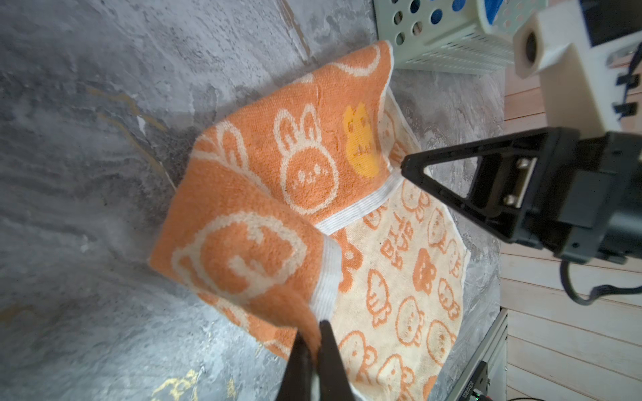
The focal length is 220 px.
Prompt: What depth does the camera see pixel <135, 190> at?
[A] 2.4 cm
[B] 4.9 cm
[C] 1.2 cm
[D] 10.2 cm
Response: D

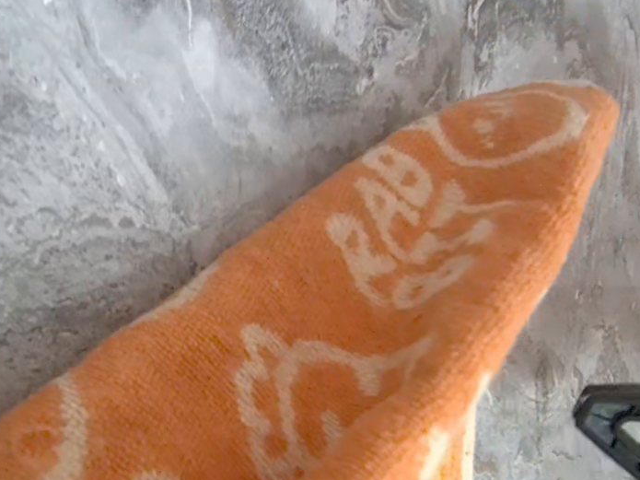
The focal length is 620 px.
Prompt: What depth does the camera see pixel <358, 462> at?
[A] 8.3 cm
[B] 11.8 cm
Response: B

